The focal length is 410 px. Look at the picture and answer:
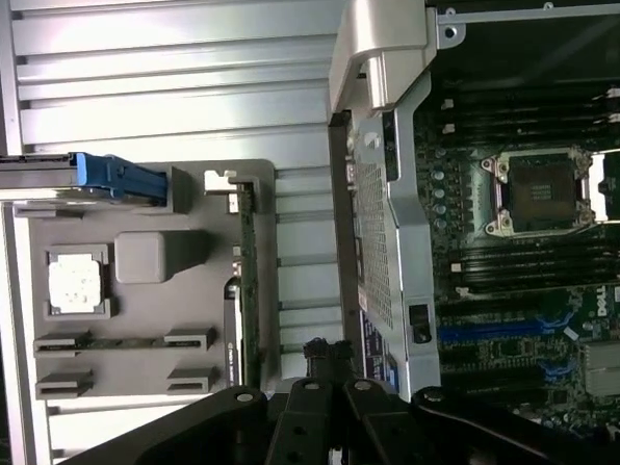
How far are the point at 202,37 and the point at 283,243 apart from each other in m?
0.199

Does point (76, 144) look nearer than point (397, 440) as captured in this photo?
No

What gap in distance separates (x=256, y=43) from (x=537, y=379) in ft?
1.279

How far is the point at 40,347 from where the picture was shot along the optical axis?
13.38 inches

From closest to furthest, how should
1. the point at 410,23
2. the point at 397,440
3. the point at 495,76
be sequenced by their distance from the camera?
the point at 397,440 → the point at 410,23 → the point at 495,76

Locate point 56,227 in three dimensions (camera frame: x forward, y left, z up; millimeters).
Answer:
(360, 226, 5)

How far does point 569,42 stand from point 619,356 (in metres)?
0.273

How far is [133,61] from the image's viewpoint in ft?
1.198

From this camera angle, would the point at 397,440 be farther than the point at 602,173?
No

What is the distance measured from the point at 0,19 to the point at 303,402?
1.475 ft

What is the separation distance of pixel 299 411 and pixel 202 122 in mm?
323

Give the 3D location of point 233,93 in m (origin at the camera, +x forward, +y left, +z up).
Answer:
(0.368, 0.069, 0.126)

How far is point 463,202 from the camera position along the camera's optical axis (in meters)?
0.350

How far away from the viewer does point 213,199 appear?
1.199 ft

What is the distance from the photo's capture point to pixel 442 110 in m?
0.346

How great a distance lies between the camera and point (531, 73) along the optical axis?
0.320m

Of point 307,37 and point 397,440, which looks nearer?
point 397,440

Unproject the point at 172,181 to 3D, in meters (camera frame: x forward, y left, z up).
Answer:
(0.325, 0.110, 0.041)

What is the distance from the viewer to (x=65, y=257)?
1.136 feet

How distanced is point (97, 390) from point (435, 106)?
389 mm

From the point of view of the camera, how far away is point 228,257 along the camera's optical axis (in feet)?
1.203

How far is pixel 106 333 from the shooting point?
0.362 m

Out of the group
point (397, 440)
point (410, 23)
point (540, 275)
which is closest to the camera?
point (397, 440)
